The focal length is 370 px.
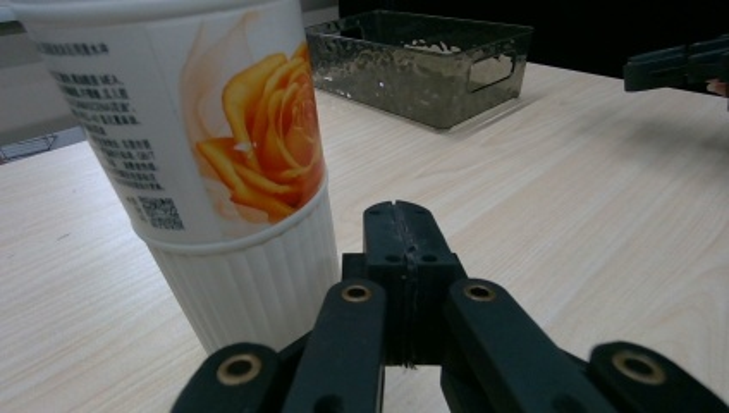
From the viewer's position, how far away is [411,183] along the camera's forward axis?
1.035 ft

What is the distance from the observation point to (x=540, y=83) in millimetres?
499

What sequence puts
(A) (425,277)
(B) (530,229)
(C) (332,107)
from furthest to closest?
1. (C) (332,107)
2. (B) (530,229)
3. (A) (425,277)

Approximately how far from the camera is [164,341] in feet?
0.67

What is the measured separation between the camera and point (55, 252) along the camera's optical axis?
27.0 cm

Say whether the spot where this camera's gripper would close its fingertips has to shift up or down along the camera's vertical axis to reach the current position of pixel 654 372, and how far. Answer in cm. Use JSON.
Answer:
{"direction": "down", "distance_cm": 1.7}

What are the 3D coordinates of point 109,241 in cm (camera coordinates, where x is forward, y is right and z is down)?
(27.6, -19.0, 2.6)

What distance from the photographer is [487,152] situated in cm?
35.3

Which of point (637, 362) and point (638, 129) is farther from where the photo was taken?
point (638, 129)

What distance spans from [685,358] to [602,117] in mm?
301

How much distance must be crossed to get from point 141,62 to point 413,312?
87 millimetres

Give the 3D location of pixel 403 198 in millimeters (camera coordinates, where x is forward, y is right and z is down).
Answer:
(299, 31, -6)

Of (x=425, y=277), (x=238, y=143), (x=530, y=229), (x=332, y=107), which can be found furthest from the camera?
(x=332, y=107)

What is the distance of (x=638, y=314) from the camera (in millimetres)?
200

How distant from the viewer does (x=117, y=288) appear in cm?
23.7

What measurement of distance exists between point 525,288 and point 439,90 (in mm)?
220

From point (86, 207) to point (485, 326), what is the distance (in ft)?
1.18

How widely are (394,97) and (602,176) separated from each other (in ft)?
0.72

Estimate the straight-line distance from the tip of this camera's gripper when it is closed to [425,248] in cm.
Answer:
2.8

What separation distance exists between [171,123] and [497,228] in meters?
0.22

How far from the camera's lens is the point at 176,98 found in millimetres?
96

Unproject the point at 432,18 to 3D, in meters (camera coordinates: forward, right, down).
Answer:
(0.493, 0.090, -0.250)

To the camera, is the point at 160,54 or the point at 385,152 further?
the point at 385,152

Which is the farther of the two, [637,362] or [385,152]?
[385,152]

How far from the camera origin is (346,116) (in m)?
0.44

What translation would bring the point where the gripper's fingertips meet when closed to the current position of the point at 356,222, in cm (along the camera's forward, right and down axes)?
(16.3, -1.5, 0.4)

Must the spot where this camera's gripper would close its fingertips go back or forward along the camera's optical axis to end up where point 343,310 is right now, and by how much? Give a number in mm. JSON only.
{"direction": "back", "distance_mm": 47}
